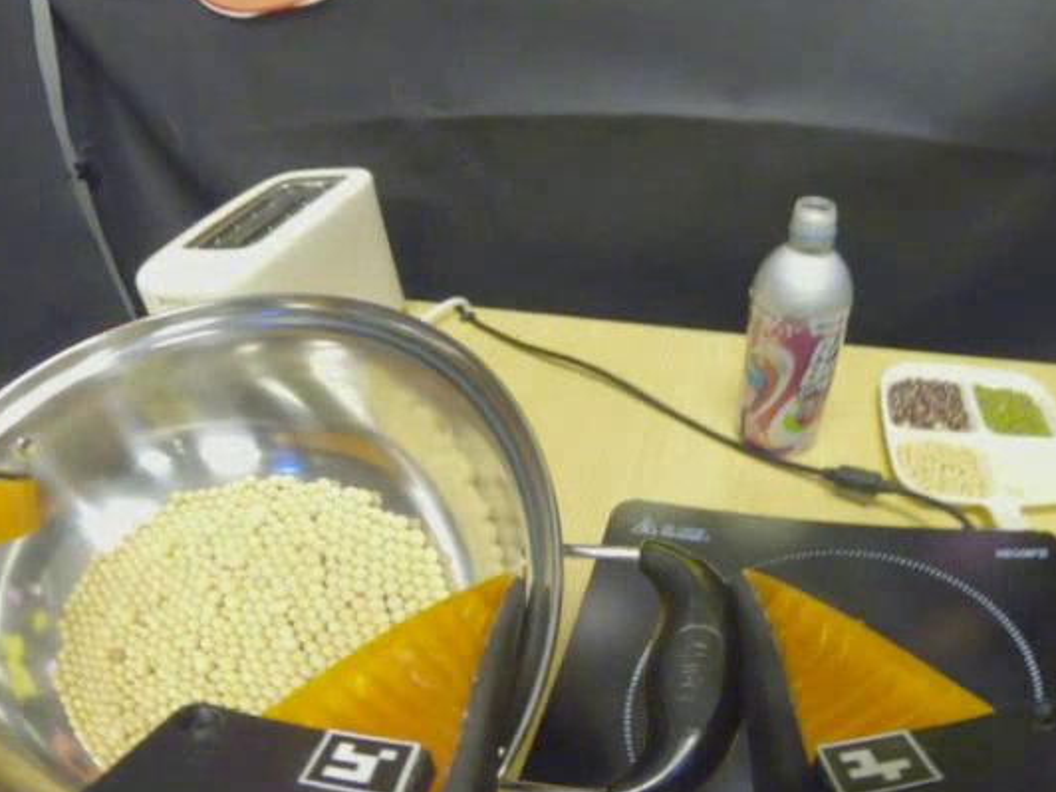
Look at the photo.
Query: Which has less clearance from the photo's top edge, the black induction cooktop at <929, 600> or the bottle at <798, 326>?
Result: The bottle.
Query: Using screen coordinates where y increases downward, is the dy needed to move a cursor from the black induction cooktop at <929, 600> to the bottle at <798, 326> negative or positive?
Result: Negative.
